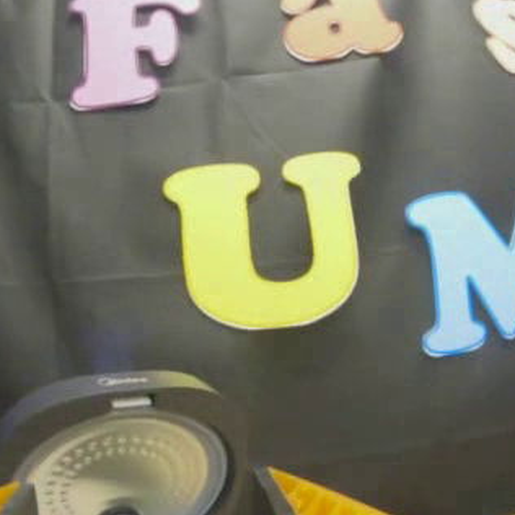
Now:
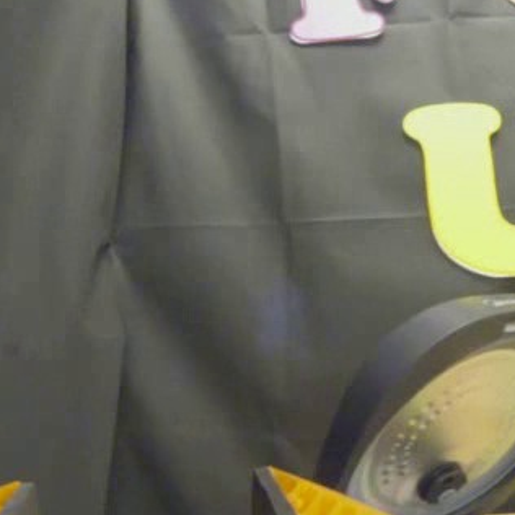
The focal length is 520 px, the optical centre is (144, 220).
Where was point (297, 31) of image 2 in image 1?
[76, 98]
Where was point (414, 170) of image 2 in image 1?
[172, 231]
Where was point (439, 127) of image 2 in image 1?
[197, 189]
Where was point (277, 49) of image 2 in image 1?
[57, 116]
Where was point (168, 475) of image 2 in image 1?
out of view
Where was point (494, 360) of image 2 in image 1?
[119, 428]
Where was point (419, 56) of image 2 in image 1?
[190, 117]
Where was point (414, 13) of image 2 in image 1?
[191, 75]
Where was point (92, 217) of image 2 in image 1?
out of view
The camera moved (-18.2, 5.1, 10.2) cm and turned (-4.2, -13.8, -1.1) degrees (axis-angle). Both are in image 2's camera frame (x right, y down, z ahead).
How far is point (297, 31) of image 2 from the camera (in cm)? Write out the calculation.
Match in image 1: (76, 98)
Lens distortion: too large to triangulate
Depth by eye: about 92.9 cm
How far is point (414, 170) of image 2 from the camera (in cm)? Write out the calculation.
Match in image 1: (172, 231)
Lens distortion: too large to triangulate
Depth by eye: about 78.1 cm
